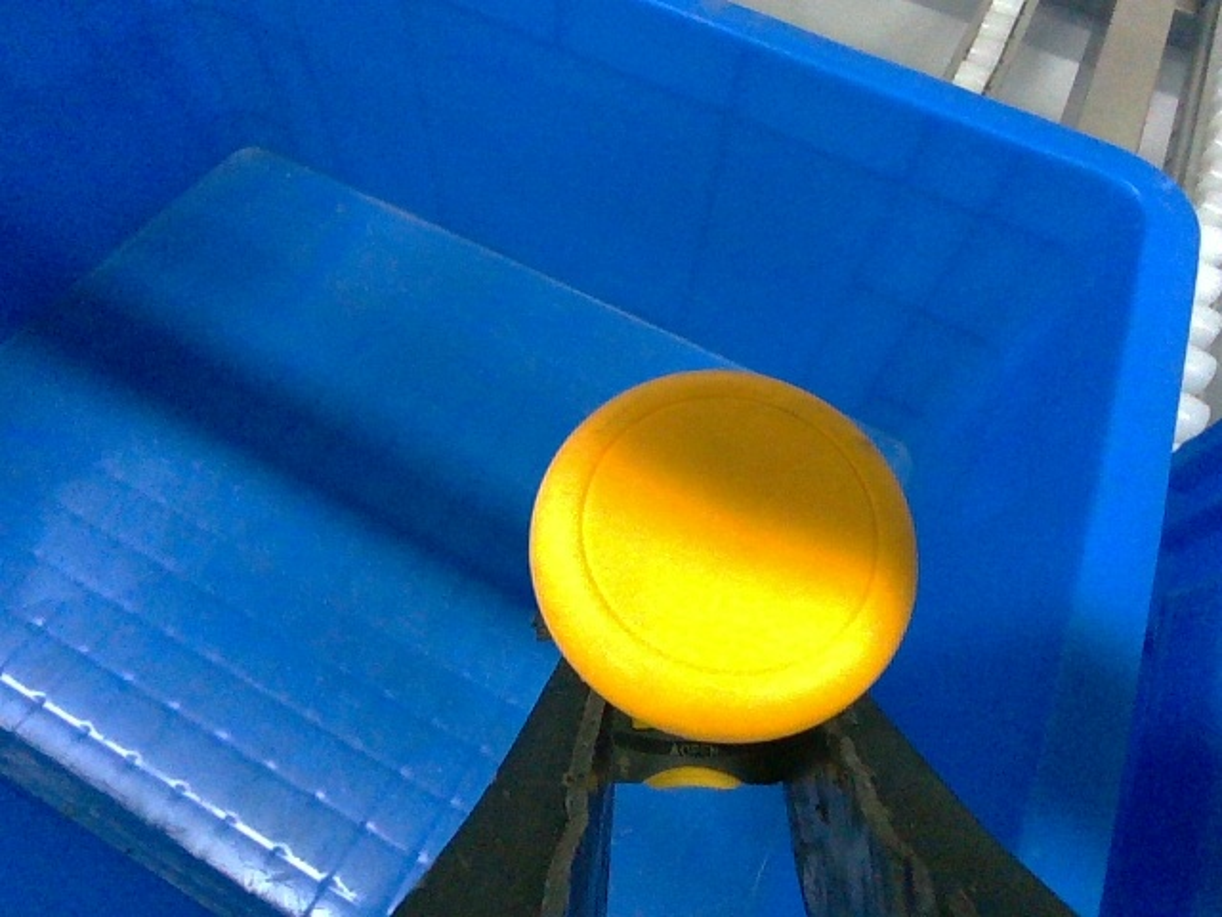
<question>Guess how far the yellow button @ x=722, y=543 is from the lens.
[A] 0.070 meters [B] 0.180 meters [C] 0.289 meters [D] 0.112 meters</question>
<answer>[A] 0.070 meters</answer>
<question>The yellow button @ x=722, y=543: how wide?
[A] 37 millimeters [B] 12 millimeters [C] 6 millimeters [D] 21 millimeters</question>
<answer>[A] 37 millimeters</answer>
